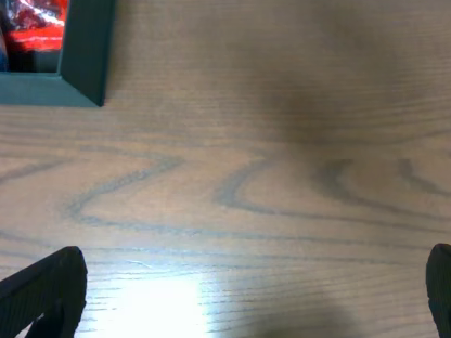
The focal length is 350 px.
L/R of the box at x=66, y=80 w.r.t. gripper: left
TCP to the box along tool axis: 18.5 centimeters
